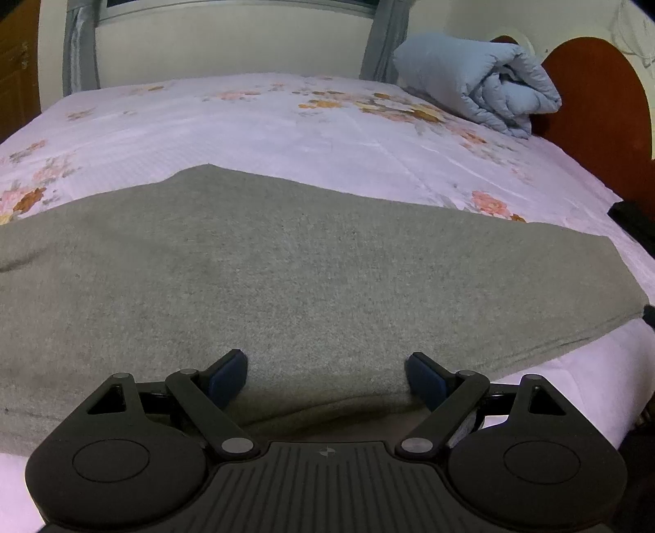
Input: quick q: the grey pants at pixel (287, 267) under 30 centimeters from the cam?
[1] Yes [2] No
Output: 1
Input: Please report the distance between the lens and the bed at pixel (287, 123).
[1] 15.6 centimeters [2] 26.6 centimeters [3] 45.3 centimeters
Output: 3
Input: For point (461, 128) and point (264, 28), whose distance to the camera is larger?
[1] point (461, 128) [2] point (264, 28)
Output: 2
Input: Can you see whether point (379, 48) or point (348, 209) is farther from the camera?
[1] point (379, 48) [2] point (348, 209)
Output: 1
